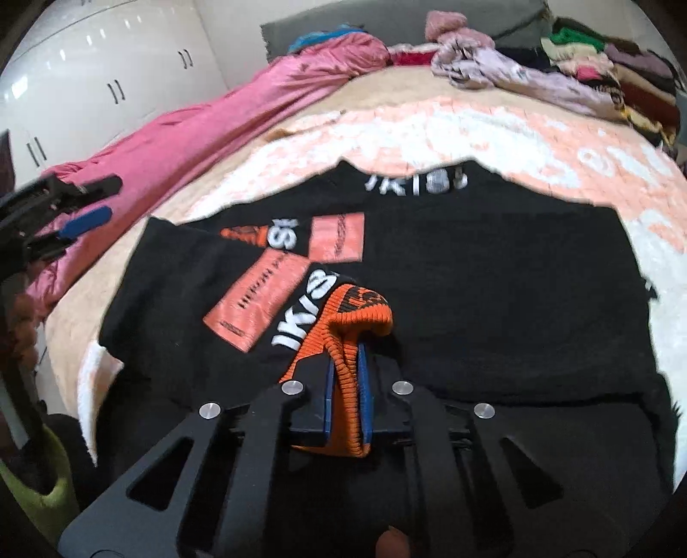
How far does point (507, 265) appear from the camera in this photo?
0.143 meters

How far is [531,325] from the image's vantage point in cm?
11.4

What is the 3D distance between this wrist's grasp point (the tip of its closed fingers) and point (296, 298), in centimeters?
4.3

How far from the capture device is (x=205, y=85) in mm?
1842

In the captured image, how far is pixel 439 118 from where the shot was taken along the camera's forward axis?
0.361m

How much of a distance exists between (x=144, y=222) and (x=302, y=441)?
559mm

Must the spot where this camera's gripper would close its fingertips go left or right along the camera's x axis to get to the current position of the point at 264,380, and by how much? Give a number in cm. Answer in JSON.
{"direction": "left", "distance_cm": 4.3}

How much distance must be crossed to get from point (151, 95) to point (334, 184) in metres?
2.404

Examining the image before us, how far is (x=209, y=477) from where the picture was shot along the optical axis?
4.4cm

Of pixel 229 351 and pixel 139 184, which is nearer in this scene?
pixel 229 351

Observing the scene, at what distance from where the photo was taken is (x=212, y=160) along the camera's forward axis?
527 mm

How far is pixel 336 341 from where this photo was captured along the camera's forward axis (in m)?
0.103

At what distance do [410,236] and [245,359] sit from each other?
13.3cm

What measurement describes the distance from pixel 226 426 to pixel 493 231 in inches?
7.39

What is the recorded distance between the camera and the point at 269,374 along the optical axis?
13.0 centimetres

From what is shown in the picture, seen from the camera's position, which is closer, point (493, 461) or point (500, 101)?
point (493, 461)

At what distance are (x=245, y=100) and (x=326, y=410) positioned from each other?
761mm

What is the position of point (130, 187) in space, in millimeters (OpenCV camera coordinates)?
(-466, -190, 419)

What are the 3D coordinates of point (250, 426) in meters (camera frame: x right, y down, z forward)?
(-0.024, 0.040, 0.059)

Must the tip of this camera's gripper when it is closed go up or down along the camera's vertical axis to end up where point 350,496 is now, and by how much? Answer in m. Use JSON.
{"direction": "down", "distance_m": 0.061}

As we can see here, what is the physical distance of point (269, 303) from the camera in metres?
0.154

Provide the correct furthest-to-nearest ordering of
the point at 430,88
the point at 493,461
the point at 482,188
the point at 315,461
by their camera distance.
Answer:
the point at 430,88 > the point at 482,188 > the point at 315,461 > the point at 493,461

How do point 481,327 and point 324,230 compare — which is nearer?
point 481,327

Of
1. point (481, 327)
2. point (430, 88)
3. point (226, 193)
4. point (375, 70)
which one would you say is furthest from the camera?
point (375, 70)

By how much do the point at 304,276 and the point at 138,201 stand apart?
527 mm

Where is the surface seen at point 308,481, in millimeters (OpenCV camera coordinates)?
(-16, 95, 93)

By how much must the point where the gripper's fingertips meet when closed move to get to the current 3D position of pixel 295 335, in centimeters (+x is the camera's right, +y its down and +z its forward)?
(-2.7, -0.4, 0.7)
